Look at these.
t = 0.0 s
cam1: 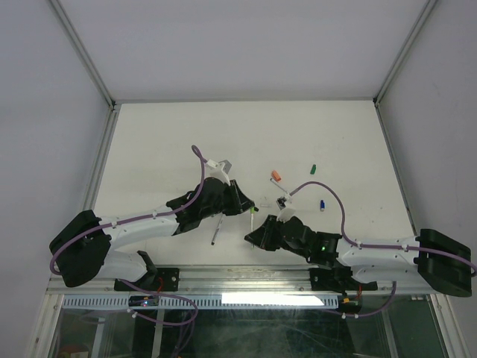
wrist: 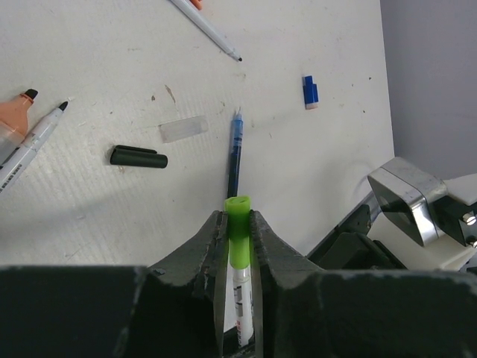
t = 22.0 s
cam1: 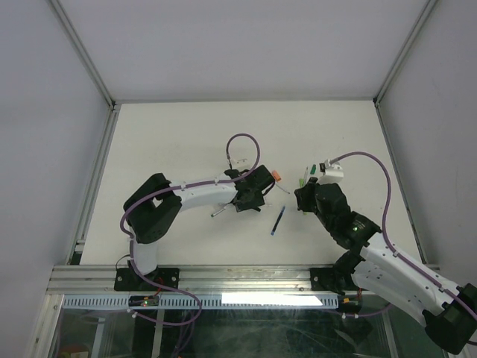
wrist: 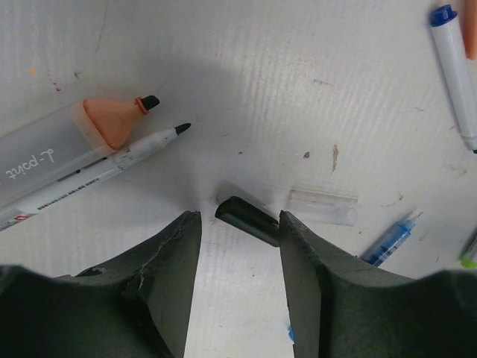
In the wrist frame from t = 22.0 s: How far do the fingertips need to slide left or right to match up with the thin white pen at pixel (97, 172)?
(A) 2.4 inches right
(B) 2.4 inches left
B
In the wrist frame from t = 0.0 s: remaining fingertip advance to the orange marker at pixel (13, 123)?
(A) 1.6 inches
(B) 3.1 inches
A
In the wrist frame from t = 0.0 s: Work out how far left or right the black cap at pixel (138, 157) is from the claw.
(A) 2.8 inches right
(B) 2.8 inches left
B
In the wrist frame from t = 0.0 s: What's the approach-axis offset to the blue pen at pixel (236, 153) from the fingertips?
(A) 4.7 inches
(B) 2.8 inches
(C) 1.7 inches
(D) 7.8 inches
A
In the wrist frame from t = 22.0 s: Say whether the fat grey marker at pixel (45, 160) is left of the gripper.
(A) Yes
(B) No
A
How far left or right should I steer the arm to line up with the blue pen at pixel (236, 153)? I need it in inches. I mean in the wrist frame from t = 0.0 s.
0.2 inches left
